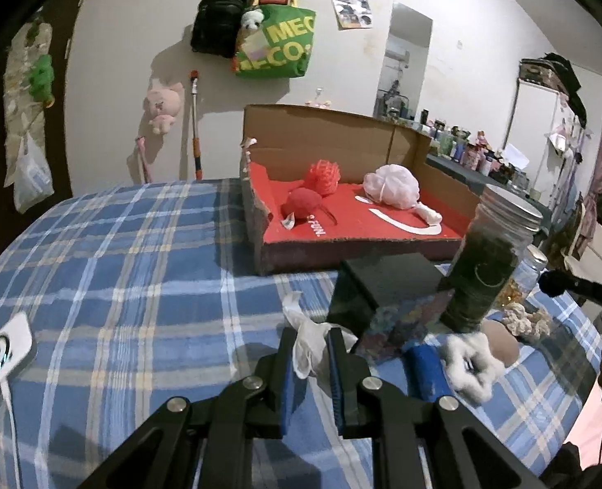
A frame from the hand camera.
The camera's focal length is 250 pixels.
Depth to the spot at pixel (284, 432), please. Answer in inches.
It's about 2.5 inches away.
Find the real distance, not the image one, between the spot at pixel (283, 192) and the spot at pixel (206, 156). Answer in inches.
I get 39.1 inches.
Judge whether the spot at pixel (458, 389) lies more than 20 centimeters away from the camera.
no
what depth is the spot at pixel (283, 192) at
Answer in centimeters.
It's 39.8 centimeters away.
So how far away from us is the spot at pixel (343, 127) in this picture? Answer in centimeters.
Around 41.9 centimeters.
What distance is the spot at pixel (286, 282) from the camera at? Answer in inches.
Somewhere near 8.5 inches.
